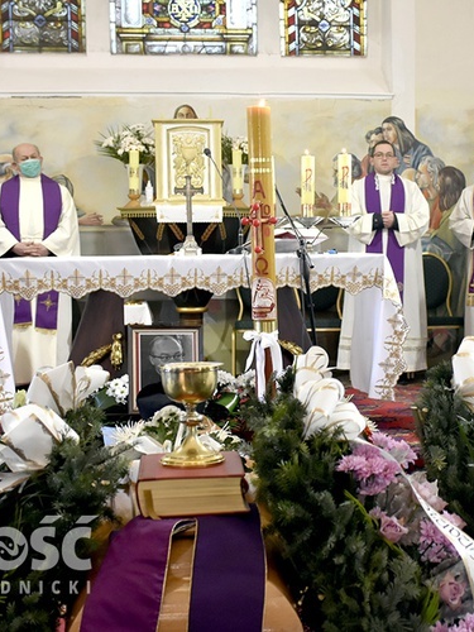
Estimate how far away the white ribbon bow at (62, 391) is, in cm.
175.6
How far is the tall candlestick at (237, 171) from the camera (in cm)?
821.1
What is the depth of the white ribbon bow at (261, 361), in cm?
211.7
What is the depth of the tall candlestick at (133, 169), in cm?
839.1
